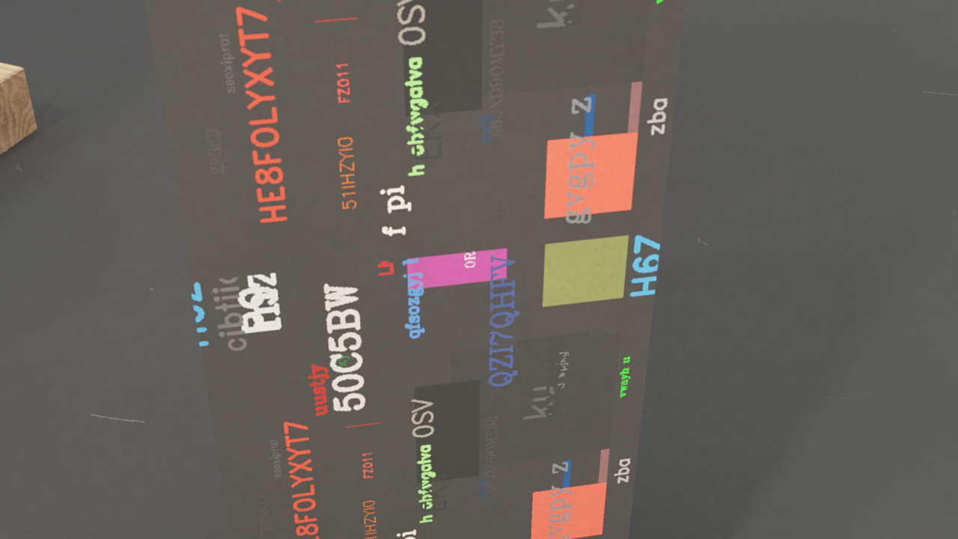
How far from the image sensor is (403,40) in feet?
0.532

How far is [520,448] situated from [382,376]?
2.9 centimetres

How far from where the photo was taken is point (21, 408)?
1.120 feet

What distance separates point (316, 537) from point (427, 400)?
0.110ft

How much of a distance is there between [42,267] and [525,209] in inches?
10.19

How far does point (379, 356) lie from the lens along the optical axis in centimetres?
19.1

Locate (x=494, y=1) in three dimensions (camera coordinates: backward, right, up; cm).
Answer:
(-16.1, 0.2, 3.4)

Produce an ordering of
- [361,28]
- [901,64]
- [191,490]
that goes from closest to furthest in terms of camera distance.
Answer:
[361,28], [191,490], [901,64]

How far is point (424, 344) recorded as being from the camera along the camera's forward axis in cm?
19.2

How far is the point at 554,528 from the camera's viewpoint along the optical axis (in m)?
0.221

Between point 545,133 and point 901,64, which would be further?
point 901,64

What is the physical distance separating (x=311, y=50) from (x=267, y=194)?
22 mm

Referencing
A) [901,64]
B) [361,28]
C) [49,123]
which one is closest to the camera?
[361,28]

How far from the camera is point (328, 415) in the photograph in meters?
0.196

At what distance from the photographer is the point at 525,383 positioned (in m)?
0.200

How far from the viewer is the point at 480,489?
0.212 m

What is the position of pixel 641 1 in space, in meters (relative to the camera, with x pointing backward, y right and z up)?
(-0.165, 0.021, 0.035)

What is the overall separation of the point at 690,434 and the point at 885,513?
5.3cm

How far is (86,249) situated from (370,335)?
0.795 ft

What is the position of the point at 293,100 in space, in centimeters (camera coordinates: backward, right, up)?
(-16.4, -2.4, 2.2)

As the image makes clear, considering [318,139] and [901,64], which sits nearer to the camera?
[318,139]

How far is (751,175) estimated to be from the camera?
0.443 meters
